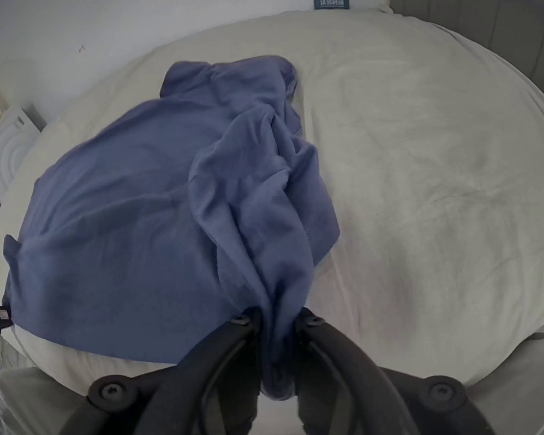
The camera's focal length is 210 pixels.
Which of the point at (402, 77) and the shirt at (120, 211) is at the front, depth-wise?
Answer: The shirt at (120, 211).
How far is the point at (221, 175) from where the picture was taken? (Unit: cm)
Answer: Around 15.9 cm.
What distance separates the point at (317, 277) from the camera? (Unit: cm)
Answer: Around 13.4 cm.
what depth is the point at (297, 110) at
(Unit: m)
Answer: Around 0.214 m.
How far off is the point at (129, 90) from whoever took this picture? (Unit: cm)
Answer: Around 38.7 cm.
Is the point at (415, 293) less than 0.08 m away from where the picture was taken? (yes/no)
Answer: No.
